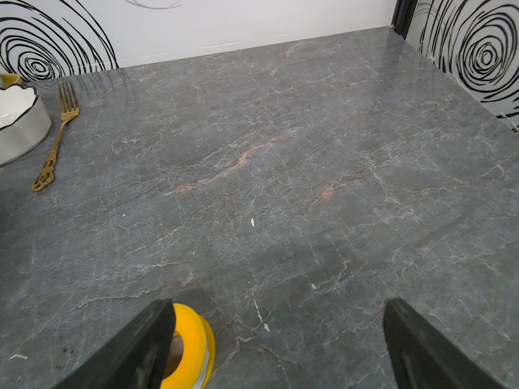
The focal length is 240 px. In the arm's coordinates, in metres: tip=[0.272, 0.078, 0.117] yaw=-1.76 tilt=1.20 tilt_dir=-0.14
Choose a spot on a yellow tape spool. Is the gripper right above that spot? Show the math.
Yellow tape spool: pixel (194, 330)
Spot straight below the gripper: (297, 353)
Offset right in the picture ≈ -0.070 m
Offset up in the picture ≈ 0.010 m
Picture right, in the arm's axes = (cos(yaw), sin(yaw)) = (cos(-1.76), sin(-1.76)) = (-0.188, -0.982)
Picture up, in the arm's axes = (-sin(yaw), cos(yaw)) = (0.982, -0.188)
Move = offset right · picture right + offset up · picture up = -0.070 · (-0.188, -0.982) + 0.010 · (0.982, -0.188) = (0.023, 0.067) m
New position = tip + move = (0.272, 0.078) + (0.023, 0.067) = (0.295, 0.145) m
Distance to move = √(0.023² + 0.067²) = 0.071 m
Lined up (within 0.02 m)? 0.071 ≥ 0.02, so no
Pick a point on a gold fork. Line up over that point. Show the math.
Gold fork: pixel (47, 171)
Spot straight below the gripper: (297, 353)
Offset right in the picture ≈ -0.313 m
Offset up in the picture ≈ 0.181 m
Picture right, in the arm's axes = (cos(yaw), sin(yaw)) = (cos(-1.76), sin(-1.76)) = (-0.188, -0.982)
Picture up, in the arm's axes = (-sin(yaw), cos(yaw)) = (0.982, -0.188)
Move = offset right · picture right + offset up · picture up = -0.313 · (-0.188, -0.982) + 0.181 · (0.982, -0.188) = (0.237, 0.273) m
New position = tip + move = (0.272, 0.078) + (0.237, 0.273) = (0.509, 0.351) m
Distance to move = √(0.237² + 0.273²) = 0.362 m
Already lined up (within 0.02 m)? 0.362 ≥ 0.02, so no
